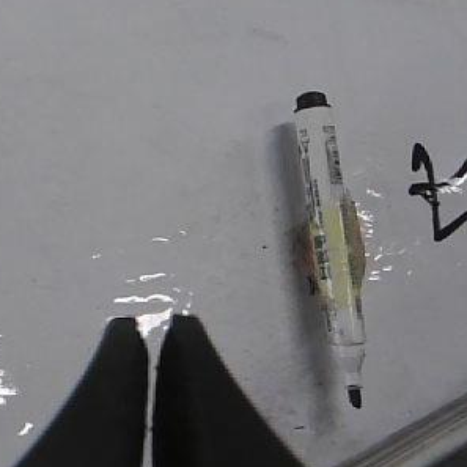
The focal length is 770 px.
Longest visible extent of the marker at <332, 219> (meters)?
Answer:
Around 0.13 m, longest side.
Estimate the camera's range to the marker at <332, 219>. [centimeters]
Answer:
Approximately 32 cm.
